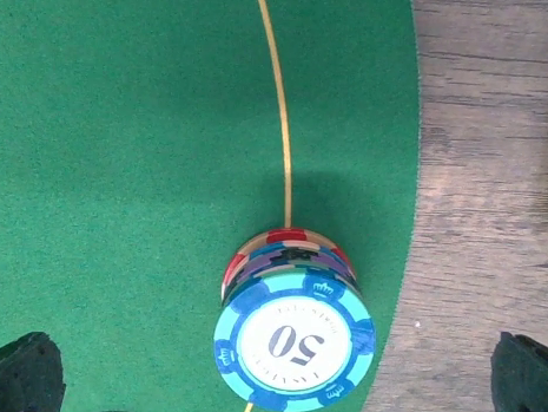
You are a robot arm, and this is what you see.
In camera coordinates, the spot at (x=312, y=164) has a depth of 12.8 centimetres.
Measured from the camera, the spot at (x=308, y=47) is 11.8 centimetres away.
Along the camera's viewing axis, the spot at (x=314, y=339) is 11.3 centimetres out.
